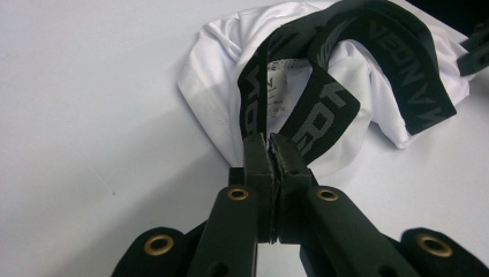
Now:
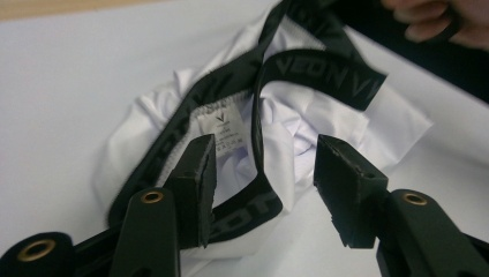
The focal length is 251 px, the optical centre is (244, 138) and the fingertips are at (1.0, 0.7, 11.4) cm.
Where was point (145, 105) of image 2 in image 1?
[214, 31]
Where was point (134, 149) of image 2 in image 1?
[211, 65]
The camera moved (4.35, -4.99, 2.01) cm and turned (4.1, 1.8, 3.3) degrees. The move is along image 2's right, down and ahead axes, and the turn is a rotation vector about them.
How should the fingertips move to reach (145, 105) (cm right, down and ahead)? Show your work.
In image 1: (214, 31)
Lens distortion: small
With the camera's turn undone = (214, 31) rotated by (-4.1, -1.8, -3.3) degrees = (201, 53)
Parallax in x = 201 - 145 = 56 px
Pixels from centre = 201 - 244 = -43 px
Depth = (focal length * move right - pixels from centre * move ahead) / parallax = (251 * 4.35 - (-43) * 2.01) / 56 = (1091.85 - (-86.43)) / 56 = 1178.28 / 56 = 21.0 cm
Right of the camera = (x - centre x) * depth / focal length = (145 - 244) * 21.0 / 251 = -8.3 cm
Down from the camera = (y - centre y) * depth / focal length = (105 - 138) * 21.0 / 251 = -2.8 cm
From the fingertips = (right, down, depth) - fingertips = (-8.3, -2.8, 21.0) - (1.0, 0.7, 11.4) = (-9.3, -3.5, 9.6) cm
Between the fingers? no
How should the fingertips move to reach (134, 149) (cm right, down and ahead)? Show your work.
In image 1: (211, 65)
Lens distortion: small
With the camera's turn undone = (211, 65) rotated by (-4.1, -1.8, -3.3) degrees = (200, 86)
Parallax in x = 200 - 134 = 66 px
Pixels from centre = 200 - 244 = -44 px
Depth = (focal length * move right - pixels from centre * move ahead) / parallax = (251 * 4.35 - (-44) * 2.01) / 66 = (1091.85 - (-88.44)) / 66 = 1180.29 / 66 = 17.9 cm
Right of the camera = (x - centre x) * depth / focal length = (134 - 244) * 17.9 / 251 = -7.8 cm
Down from the camera = (y - centre y) * depth / focal length = (149 - 138) * 17.9 / 251 = 0.8 cm
From the fingertips = (right, down, depth) - fingertips = (-7.8, 0.8, 17.9) - (1.0, 0.7, 11.4) = (-8.8, 0.1, 6.5) cm
Between the fingers? no
